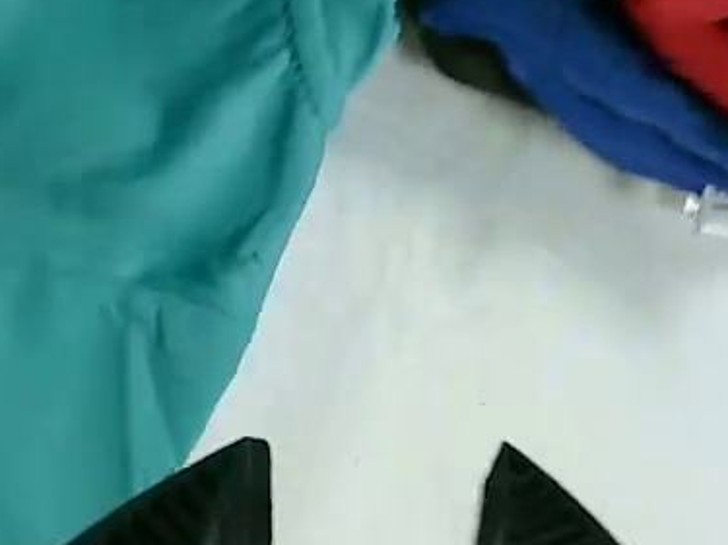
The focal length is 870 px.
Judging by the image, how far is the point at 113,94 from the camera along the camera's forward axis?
0.708ft

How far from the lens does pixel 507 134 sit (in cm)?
26.0

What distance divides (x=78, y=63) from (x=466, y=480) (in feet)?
0.496

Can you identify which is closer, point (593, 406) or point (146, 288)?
point (146, 288)

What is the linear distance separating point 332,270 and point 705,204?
0.105m

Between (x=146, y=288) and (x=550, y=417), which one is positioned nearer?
(x=146, y=288)

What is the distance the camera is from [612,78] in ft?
0.677

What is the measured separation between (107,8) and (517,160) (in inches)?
4.72

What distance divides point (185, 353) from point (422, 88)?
0.100m

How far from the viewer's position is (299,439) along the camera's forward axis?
9.03 inches

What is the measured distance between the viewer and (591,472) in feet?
0.863

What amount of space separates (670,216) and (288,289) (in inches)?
4.98

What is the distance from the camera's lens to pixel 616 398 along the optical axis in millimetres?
268

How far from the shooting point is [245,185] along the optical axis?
22.5 cm

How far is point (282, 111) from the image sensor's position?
230mm

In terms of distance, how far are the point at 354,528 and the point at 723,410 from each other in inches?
5.09

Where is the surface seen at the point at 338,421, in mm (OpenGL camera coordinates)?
(-7, -40, -234)

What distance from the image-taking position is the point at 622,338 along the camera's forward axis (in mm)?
271

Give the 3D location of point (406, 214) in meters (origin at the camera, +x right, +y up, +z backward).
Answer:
(0.012, 0.016, -0.246)

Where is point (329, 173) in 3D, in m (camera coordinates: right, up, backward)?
(-0.009, 0.027, -0.238)
